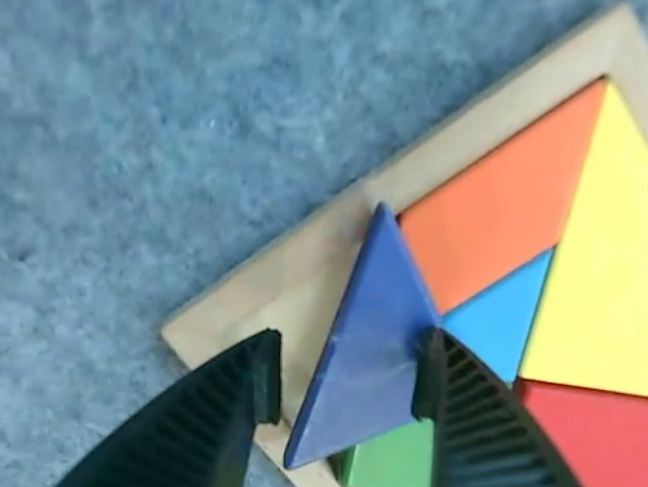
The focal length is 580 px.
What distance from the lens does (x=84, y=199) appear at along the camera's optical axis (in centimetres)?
13.4

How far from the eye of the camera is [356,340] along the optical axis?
130mm

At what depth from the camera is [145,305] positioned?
145mm

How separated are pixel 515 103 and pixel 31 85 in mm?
106

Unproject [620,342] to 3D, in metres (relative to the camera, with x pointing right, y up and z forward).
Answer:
(0.074, -0.025, 0.152)

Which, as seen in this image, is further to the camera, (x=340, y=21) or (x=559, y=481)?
(x=340, y=21)

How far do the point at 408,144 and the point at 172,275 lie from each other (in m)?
0.065

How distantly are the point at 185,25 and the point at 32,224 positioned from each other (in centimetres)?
5.8

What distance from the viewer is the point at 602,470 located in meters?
0.165

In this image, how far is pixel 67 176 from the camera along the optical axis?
0.132 metres

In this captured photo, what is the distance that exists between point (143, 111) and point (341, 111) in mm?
44

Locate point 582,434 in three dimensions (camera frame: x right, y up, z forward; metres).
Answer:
(0.068, -0.050, 0.160)

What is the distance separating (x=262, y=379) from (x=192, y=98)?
6.3 centimetres

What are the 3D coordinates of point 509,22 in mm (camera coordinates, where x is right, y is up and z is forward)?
(41, 49, 131)

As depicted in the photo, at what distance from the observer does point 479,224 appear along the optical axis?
0.452 feet

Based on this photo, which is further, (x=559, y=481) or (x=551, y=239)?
(x=551, y=239)

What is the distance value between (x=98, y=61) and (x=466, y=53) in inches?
3.19

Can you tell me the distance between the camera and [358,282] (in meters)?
0.128

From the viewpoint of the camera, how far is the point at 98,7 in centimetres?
12.2

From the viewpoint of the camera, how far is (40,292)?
14.1 cm

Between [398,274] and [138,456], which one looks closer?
[138,456]
